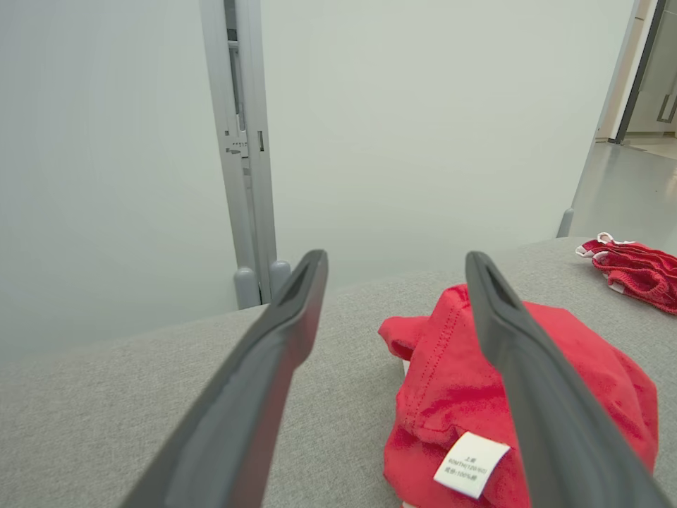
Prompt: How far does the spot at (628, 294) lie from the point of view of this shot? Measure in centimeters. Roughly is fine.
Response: 39

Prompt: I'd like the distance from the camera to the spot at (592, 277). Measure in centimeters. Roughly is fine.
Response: 44

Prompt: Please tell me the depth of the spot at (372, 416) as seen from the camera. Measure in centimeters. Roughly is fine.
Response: 26

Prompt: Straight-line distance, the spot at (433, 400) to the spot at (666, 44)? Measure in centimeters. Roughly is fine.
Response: 526

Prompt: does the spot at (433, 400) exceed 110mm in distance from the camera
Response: Yes

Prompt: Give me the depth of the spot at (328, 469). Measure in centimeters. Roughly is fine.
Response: 23

